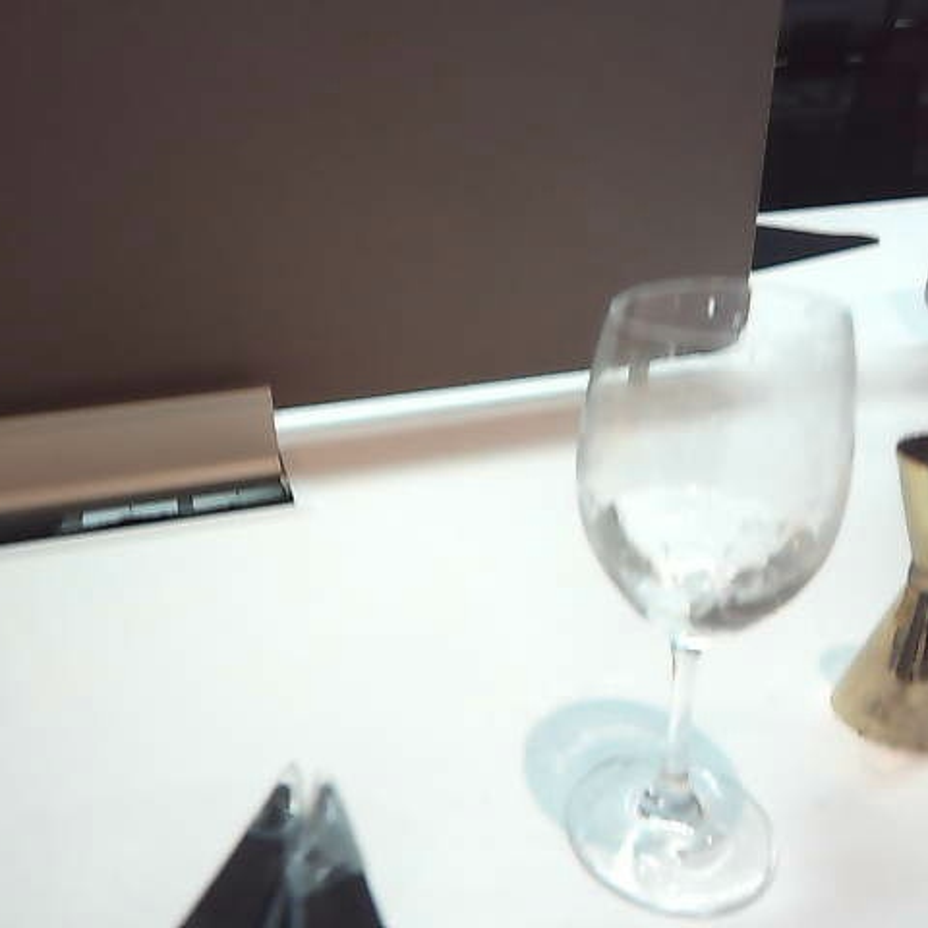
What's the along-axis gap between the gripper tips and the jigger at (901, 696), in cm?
20.5
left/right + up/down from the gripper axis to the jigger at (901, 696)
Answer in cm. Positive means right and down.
(+21.6, +17.6)
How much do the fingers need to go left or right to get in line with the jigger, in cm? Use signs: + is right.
+21.6
